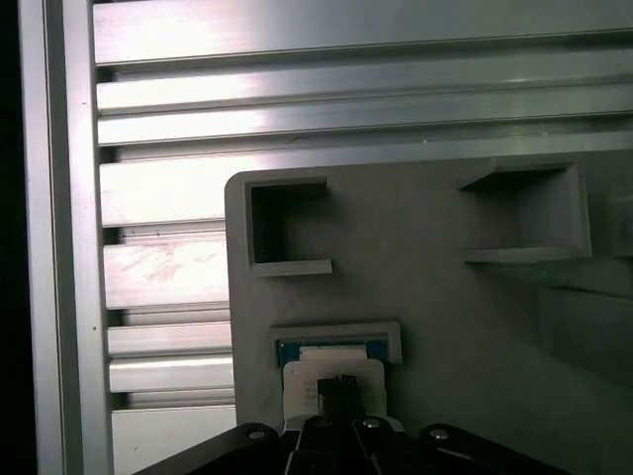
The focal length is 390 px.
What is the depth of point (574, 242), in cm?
14.1
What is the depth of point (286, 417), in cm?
16.2
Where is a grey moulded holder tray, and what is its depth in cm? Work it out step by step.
Position in the image: (526, 205)
Opposite edges: (466, 214), (586, 206)
Apparent size = sqrt((586 - 466)^2 + (214 - 206)^2) = 120 px
Real size: about 4.9 cm
Distance from the camera = focal length * real size / apparent size = 390 * 4.9 / 120 = 15.9 cm
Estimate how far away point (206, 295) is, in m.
0.19
